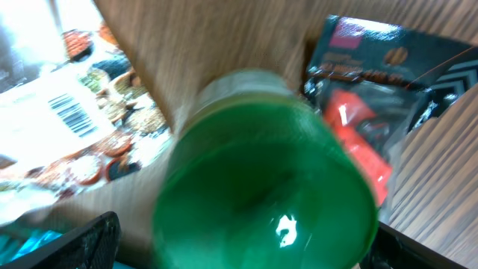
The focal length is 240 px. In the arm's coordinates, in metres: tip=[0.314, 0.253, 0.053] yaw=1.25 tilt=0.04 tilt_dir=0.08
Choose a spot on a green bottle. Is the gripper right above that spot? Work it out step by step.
Green bottle: pixel (266, 205)
Spot straight below the gripper: (235, 144)
Error right in the image ≈ 0.007 m
Error up in the image ≈ 0.029 m, ignoring height (the point only appears below the landing spot because of the viewpoint)
Image right, in the arm's axes = (cos(yaw), sin(yaw)) = (cos(1.25), sin(1.25)) = (0.315, 0.949)
Image up, in the arm's axes = (-sin(yaw), cos(yaw)) = (-0.949, 0.315)
Move = error right × image right + error up × image up = 0.007 × (0.315, 0.949) + 0.029 × (-0.949, 0.315) = (-0.025, 0.016) m
New position = tip + move = (0.314, 0.253) + (-0.025, 0.016) = (0.289, 0.269) m
Length of the move = √((-0.025)² + 0.016²) = 0.030 m
Lined up (within 0.02 m)? 0.030 ≥ 0.02, so no
